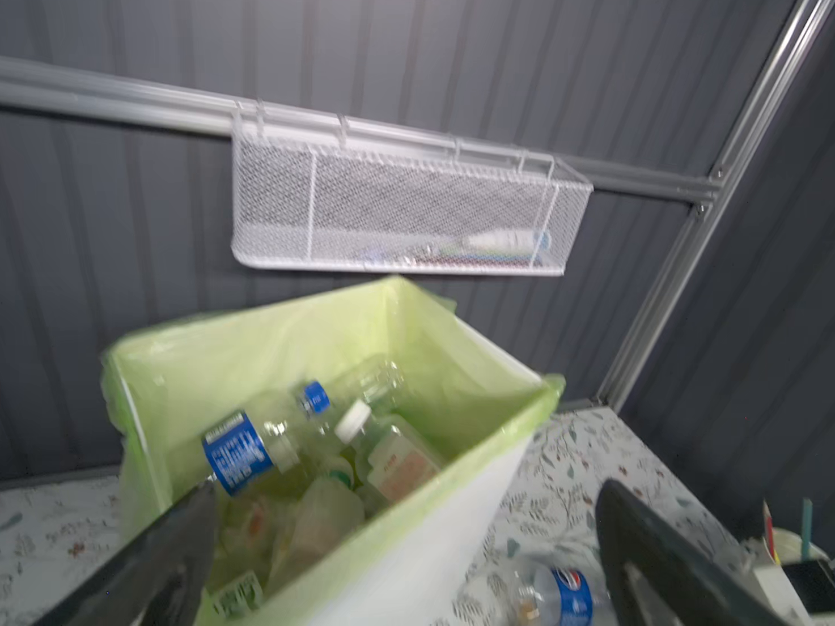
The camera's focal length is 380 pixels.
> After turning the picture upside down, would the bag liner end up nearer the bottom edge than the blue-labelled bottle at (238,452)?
Yes.
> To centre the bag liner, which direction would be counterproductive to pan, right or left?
Right.
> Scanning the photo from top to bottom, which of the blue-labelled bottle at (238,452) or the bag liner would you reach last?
The blue-labelled bottle.
